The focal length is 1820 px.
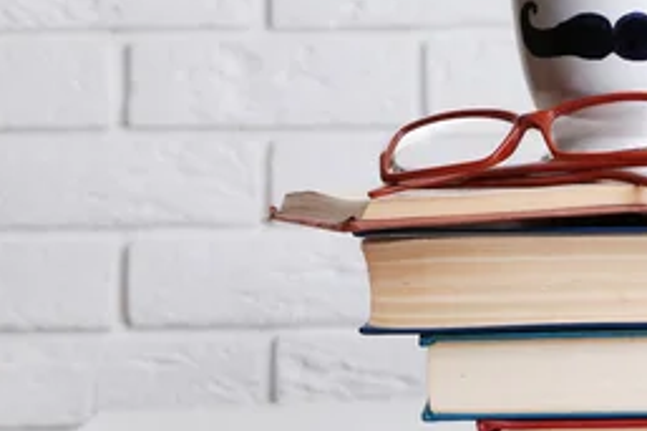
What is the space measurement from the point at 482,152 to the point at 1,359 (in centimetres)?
43

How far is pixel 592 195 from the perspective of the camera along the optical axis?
66 cm

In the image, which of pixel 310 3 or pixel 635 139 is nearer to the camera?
pixel 635 139

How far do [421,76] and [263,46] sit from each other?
0.43 feet

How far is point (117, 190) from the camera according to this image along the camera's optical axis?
1485 mm

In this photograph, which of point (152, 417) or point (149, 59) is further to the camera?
point (149, 59)

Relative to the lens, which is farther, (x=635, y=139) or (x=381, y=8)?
(x=381, y=8)

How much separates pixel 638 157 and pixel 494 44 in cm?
79

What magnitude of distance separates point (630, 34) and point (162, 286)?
2.55ft

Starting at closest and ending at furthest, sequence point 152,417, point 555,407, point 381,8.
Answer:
point 555,407
point 152,417
point 381,8

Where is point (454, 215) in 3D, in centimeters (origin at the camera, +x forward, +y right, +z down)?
(66, 5, 0)

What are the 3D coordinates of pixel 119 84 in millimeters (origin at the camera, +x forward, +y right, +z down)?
(1479, -164, -106)

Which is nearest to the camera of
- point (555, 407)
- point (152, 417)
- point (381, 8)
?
point (555, 407)

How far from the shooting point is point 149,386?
4.93ft

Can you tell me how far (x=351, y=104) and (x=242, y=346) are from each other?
22 centimetres

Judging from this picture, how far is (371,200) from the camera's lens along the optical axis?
0.68 metres

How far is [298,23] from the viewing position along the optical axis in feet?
4.81

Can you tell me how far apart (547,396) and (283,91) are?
817mm

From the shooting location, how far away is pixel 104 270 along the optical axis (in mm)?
1493

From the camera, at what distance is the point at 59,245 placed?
4.90ft

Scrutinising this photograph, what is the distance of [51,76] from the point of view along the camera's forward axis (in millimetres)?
1482

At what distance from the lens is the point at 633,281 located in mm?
667

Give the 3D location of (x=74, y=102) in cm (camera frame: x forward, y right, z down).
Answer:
(148, -20, -9)
